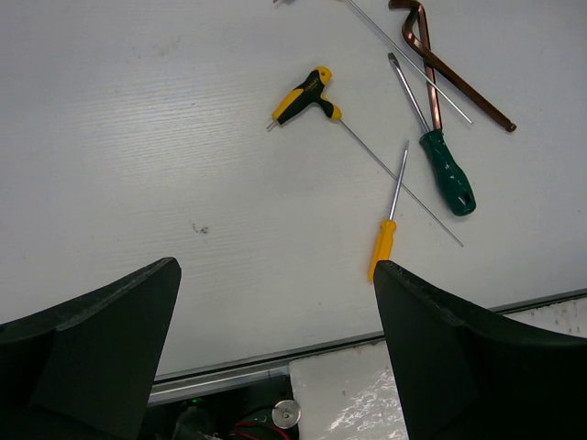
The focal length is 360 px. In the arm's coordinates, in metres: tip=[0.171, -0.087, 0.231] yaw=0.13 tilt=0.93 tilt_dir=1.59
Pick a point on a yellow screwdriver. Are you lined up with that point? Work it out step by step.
Yellow screwdriver: at (382, 252)
Going straight down, the gripper lands at: (252, 249)
Error right in the picture ≈ 0.136 m
Error up in the picture ≈ -0.003 m
Picture right, in the arm's axes = (cos(yaw), sin(yaw)) = (cos(0.13), sin(0.13)) = (0.992, 0.130)
Picture up, in the arm's axes = (-sin(yaw), cos(yaw)) = (-0.130, 0.992)
Move = error right * picture right + error up * picture up = 0.136 * (0.992, 0.130) + (-0.003) * (-0.130, 0.992) = (0.135, 0.015) m
Goal = tip + move = (0.171, -0.087) + (0.135, 0.015) = (0.306, -0.072) m
Distance to move = sqrt(0.135^2 + 0.015^2) = 0.136 m
Lined up (within 0.02 m)? 0.136 >= 0.02, so no
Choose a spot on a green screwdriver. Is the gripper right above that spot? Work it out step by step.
Green screwdriver: at (453, 183)
Going straight down, the gripper lands at: (252, 249)
Error right in the picture ≈ 0.209 m
Error up in the picture ≈ 0.070 m
Picture right, in the arm's axes = (cos(yaw), sin(yaw)) = (cos(0.13), sin(0.13)) = (0.992, 0.130)
Picture up, in the arm's axes = (-sin(yaw), cos(yaw)) = (-0.130, 0.992)
Move = error right * picture right + error up * picture up = 0.209 * (0.992, 0.130) + 0.070 * (-0.130, 0.992) = (0.198, 0.097) m
Goal = tip + move = (0.171, -0.087) + (0.198, 0.097) = (0.369, 0.010) m
Distance to move = sqrt(0.198^2 + 0.097^2) = 0.220 m
Lined up (within 0.02 m)? 0.220 >= 0.02, so no
